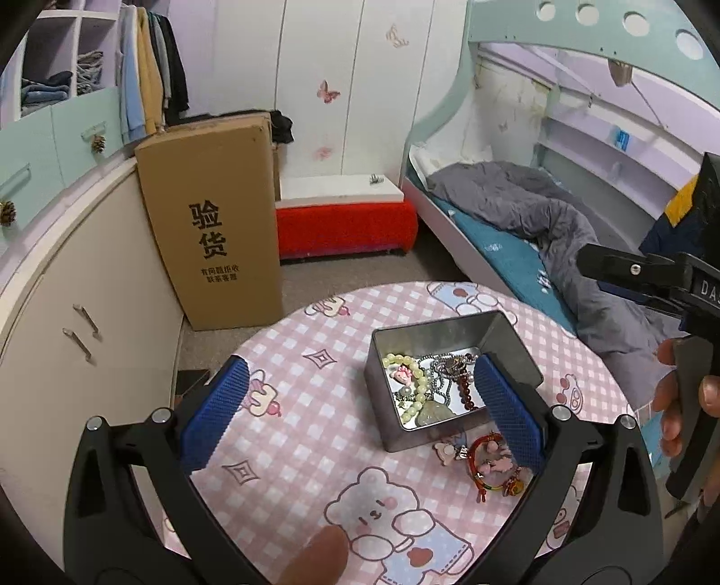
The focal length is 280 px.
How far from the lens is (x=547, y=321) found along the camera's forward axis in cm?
34.7

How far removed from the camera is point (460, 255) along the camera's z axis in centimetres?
118.4

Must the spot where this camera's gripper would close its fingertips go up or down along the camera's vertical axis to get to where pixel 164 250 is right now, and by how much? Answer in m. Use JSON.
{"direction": "up", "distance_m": 0.132}

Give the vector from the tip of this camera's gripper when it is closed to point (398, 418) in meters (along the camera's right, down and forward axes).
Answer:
(0.025, 0.063, 0.045)

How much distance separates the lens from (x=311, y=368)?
271 millimetres

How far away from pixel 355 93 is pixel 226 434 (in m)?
1.551

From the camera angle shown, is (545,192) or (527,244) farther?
(545,192)

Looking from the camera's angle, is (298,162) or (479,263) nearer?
(479,263)

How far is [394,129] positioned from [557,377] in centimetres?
153.8

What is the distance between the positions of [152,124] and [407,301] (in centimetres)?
104.5

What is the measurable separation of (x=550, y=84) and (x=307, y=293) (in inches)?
89.39

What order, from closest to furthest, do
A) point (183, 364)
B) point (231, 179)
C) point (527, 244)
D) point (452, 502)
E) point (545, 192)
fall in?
point (452, 502), point (231, 179), point (183, 364), point (527, 244), point (545, 192)

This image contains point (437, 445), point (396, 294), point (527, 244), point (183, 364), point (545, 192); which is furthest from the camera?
point (545, 192)

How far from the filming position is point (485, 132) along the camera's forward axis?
5.144 ft

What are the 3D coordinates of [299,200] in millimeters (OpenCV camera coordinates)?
(-304, -375, 1278)

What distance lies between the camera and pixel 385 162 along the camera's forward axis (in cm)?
157.5

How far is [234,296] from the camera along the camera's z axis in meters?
1.025

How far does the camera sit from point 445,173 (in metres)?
1.372

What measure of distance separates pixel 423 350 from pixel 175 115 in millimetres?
1338

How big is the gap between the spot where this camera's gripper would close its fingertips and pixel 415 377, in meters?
0.162

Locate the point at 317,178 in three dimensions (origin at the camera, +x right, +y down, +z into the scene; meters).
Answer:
(-0.254, -0.559, 1.479)

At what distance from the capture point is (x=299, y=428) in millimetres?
221

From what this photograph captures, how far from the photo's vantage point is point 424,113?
4.637ft

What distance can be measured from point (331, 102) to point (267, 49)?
0.469 metres

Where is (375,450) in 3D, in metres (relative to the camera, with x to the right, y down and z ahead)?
(0.011, 0.152, 0.212)

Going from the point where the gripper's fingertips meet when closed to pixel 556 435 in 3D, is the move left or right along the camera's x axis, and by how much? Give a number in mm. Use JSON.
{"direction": "right", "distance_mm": 56}

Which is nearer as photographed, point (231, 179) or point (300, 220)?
point (231, 179)
